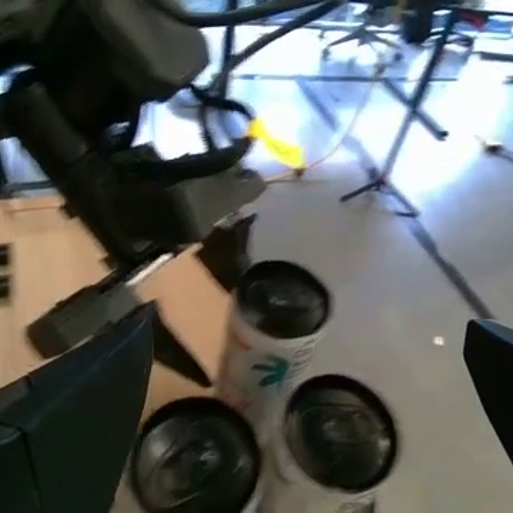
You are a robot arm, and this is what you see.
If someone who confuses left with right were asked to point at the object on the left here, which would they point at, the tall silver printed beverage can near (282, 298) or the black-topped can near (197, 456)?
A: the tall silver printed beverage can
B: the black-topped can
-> A: the tall silver printed beverage can
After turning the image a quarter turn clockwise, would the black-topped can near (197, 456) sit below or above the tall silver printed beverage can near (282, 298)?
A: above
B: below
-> A: above
